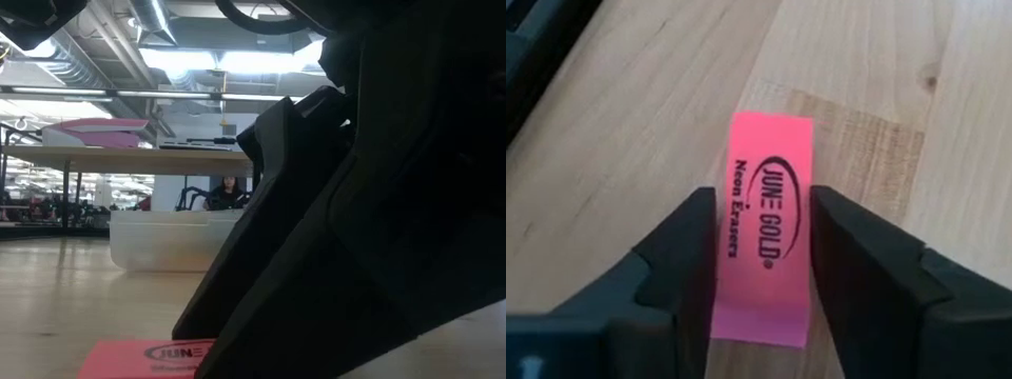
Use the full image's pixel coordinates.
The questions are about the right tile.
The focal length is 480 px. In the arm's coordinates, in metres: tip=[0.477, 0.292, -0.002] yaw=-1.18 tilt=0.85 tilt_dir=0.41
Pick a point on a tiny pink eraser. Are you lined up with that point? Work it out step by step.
Tiny pink eraser: pixel (768, 229)
Spot straight below the gripper: (770, 211)
Offset right in the picture: about -0.001 m
Offset up in the picture: about -0.005 m
Picture right, in the arm's axes = (cos(yaw), sin(yaw)) = (cos(-1.18), sin(-1.18)) = (0.381, -0.925)
Picture up, in the arm's axes = (-sin(yaw), cos(yaw)) = (0.925, 0.381)
Move = offset right * picture right + offset up * picture up = -0.001 * (0.381, -0.925) + (-0.005) * (0.925, 0.381) = (-0.005, -0.001) m
Target = tip + move = (0.477, 0.292) + (-0.005, -0.001) = (0.472, 0.291) m
Length of the move = sqrt((-0.005)^2 + (-0.001)^2) = 0.005 m
Lined up (within 0.02 m)? 0.005 < 0.02, so yes
